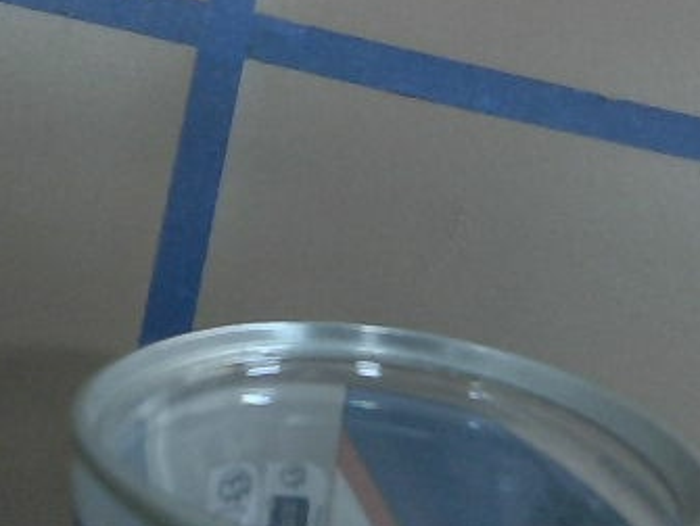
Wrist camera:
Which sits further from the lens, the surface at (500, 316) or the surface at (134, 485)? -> surface at (500, 316)
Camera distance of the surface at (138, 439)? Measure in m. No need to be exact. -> 0.18
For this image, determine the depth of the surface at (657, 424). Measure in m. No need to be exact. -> 0.21
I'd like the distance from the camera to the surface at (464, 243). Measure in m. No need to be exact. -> 0.20
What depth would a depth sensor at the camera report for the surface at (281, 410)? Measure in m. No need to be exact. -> 0.19
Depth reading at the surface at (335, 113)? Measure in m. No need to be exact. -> 0.20
